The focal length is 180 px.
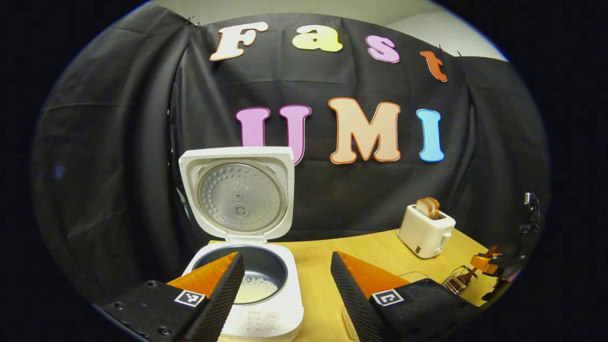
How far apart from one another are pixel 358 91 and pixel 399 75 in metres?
0.249

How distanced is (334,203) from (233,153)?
21.02 inches

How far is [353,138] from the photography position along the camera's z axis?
0.653 metres

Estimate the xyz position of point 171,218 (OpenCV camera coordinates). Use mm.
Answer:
(-511, 205, 520)

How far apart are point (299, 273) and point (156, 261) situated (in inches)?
23.09

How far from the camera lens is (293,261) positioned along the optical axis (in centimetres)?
31.6

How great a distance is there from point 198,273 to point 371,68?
33.73 inches

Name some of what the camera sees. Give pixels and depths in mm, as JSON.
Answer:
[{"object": "rice cooker", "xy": [252, 302], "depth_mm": 187}]

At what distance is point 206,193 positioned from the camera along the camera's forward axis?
1.029ft

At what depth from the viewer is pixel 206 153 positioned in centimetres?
28.0

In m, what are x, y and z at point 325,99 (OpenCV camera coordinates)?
(0.087, -0.310, 0.616)

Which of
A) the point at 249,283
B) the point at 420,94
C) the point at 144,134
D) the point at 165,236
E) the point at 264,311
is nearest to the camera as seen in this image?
the point at 264,311

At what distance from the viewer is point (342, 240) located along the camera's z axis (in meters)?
0.636

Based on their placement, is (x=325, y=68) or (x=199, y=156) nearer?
(x=199, y=156)

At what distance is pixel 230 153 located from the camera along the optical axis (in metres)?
0.285

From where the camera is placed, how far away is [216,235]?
35.0 cm

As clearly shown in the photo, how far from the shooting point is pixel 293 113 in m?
0.626

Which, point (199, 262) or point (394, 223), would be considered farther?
point (394, 223)
